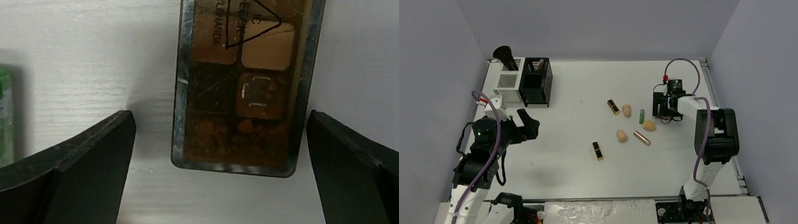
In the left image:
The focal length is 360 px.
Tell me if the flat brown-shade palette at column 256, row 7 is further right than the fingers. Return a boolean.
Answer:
true
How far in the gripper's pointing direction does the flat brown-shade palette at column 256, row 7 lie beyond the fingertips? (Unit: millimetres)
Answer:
18 millimetres
